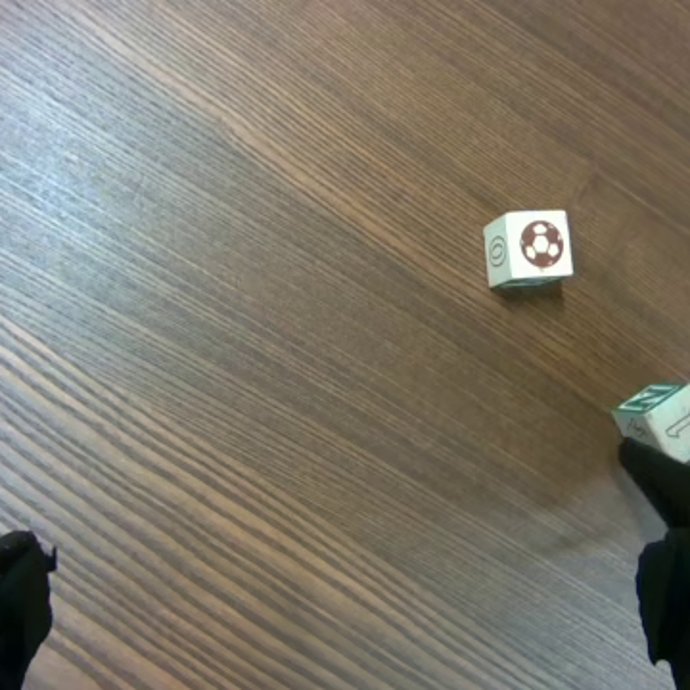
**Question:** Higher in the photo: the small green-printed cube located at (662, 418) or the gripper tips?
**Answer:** The small green-printed cube located at (662, 418) is higher in the photo.

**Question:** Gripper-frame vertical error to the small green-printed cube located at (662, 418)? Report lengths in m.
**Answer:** Move the gripper 0.083m down.

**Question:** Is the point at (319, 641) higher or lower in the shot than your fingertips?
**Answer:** The point at (319, 641) is lower in the shot.

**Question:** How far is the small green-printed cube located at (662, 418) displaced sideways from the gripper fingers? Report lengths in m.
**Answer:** About 0.142m to the right.

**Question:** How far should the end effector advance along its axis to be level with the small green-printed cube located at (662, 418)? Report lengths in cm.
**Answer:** That'd be 17.1cm.

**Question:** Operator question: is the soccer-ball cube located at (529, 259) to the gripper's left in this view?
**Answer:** No.

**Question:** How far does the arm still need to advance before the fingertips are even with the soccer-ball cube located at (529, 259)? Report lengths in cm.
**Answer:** It's 19.6cm.

